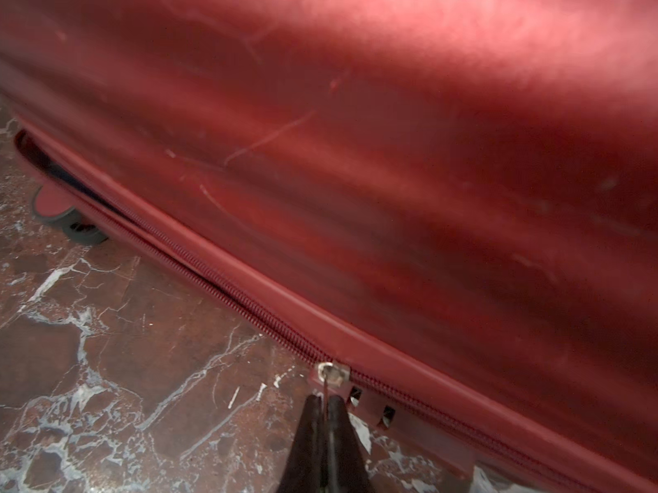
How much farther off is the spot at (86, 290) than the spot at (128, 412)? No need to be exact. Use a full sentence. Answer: The distance from the camera to the spot at (86, 290) minus the distance to the spot at (128, 412) comes out to 48 millimetres.
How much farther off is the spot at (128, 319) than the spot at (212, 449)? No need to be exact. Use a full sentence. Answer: The distance from the camera to the spot at (128, 319) minus the distance to the spot at (212, 449) comes out to 45 millimetres.
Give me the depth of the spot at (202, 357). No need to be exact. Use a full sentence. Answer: Along the camera's viewing axis, the spot at (202, 357) is 236 millimetres out.
